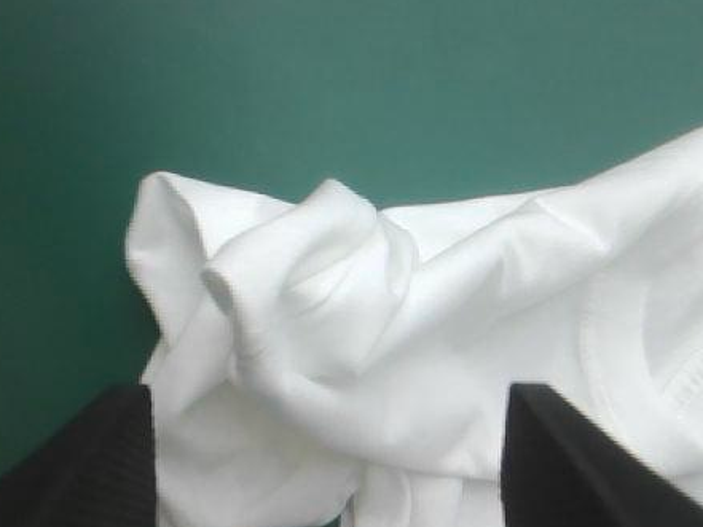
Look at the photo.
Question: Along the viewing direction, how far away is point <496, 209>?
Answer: About 316mm

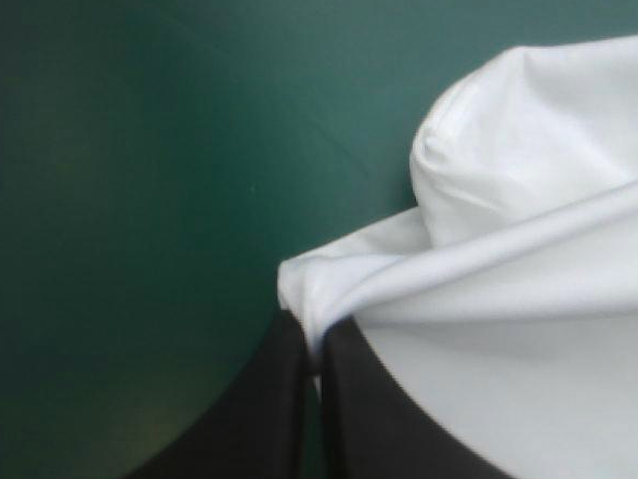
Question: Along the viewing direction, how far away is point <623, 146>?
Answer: About 194mm

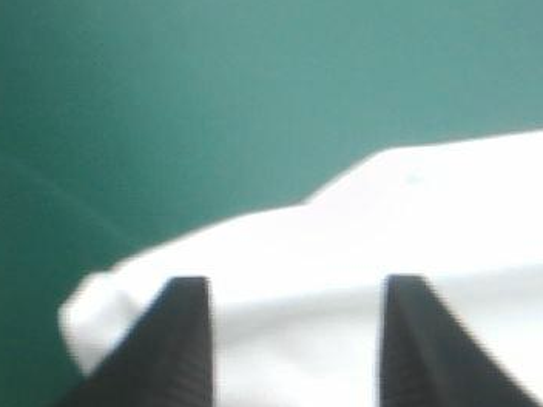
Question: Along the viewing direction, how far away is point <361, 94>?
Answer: About 255mm

